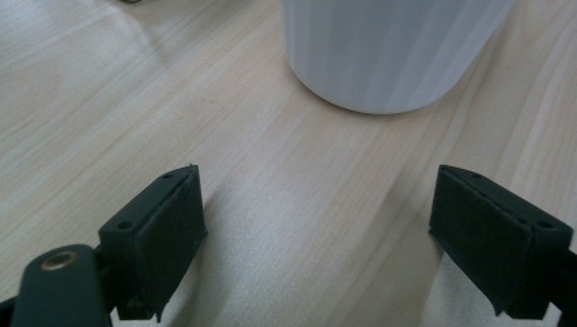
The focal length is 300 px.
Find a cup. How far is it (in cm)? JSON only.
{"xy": [381, 53], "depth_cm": 9.6}
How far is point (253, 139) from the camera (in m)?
0.120
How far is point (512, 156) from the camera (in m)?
0.118
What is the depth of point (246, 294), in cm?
9.2
